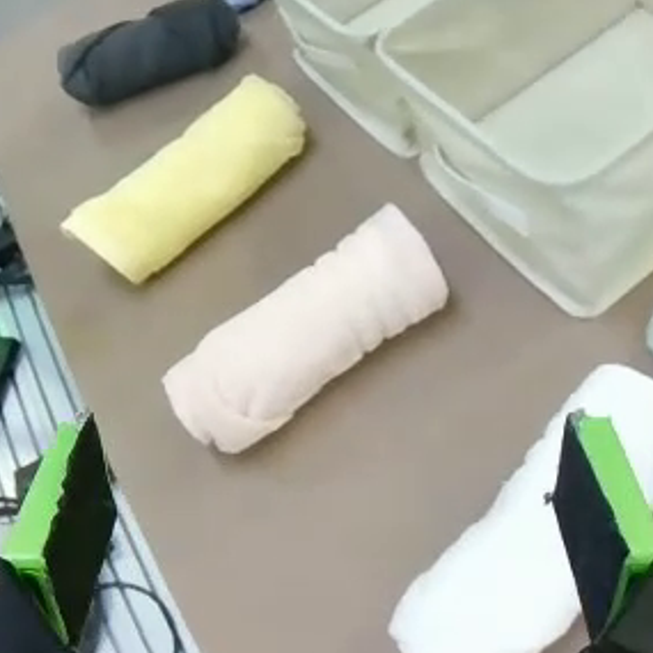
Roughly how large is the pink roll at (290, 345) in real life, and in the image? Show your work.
True size: about 20.8 cm
Opposite edges: (185, 422), (426, 248)
Apparent size = sqrt((426 - 185)^2 + (422 - 248)^2) = 297 px
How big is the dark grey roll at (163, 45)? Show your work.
True size: about 20.9 cm
Opposite edges: (61, 82), (236, 19)
Apparent size = sqrt((236 - 61)^2 + (82 - 19)^2) = 186 px
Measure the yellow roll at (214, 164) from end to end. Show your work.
True size: about 21.8 cm
Opposite edges: (98, 254), (294, 103)
Apparent size = sqrt((294 - 98)^2 + (254 - 103)^2) = 247 px
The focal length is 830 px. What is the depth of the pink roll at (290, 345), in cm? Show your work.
Distance = focal length * true size / apparent size = 830 * 20.8 / 297 = 58.1 cm
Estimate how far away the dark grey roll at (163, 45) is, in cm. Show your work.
Distance = focal length * true size / apparent size = 830 * 20.9 / 186 = 93.3 cm
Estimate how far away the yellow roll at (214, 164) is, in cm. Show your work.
Distance = focal length * true size / apparent size = 830 * 21.8 / 247 = 73.3 cm
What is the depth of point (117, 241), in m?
0.695
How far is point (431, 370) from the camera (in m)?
0.590
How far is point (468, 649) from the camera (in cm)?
39.9
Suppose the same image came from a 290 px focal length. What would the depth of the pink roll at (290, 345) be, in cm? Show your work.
Distance = focal length * true size / apparent size = 290 * 20.8 / 297 = 20.3 cm
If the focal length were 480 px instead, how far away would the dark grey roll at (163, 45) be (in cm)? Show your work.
Distance = focal length * true size / apparent size = 480 * 20.9 / 186 = 53.9 cm
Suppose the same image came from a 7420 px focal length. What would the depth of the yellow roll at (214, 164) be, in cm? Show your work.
Distance = focal length * true size / apparent size = 7420 * 21.8 / 247 = 654.9 cm
